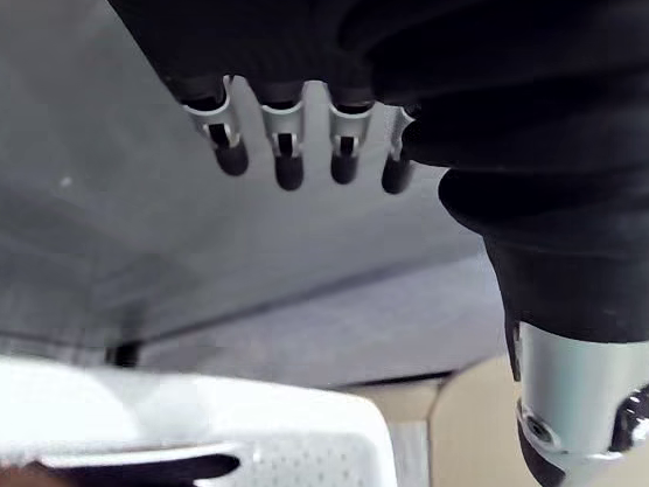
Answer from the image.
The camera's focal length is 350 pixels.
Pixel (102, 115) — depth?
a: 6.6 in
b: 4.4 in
a
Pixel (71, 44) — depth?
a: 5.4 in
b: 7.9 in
a
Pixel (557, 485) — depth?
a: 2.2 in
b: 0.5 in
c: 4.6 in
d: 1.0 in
c
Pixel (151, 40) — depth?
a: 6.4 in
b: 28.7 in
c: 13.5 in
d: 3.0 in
d
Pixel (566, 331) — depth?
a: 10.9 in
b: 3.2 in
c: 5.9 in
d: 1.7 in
b
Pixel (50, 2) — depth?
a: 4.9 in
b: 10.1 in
a
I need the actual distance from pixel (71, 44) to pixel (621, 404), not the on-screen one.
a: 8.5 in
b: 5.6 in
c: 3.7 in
a
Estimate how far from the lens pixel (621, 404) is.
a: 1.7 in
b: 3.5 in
b
